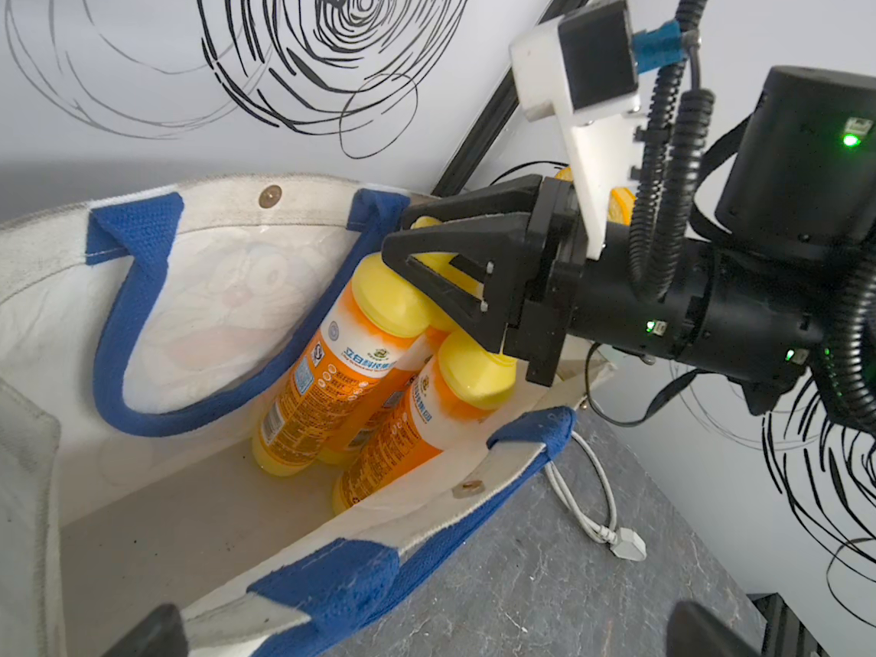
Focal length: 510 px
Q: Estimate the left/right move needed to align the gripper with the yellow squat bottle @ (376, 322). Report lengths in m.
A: That's 0.027 m left.
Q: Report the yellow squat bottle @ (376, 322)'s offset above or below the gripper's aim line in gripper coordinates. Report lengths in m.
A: The gripper should go 0.040 m down.
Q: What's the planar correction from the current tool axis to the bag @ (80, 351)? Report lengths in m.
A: Move the gripper 0.159 m left and 0.027 m down.
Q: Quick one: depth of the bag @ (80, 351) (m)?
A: Somewhere near 0.237 m.
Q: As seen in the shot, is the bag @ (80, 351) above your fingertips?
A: Yes.
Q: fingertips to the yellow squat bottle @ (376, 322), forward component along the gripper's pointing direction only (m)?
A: Roughly 0.200 m.
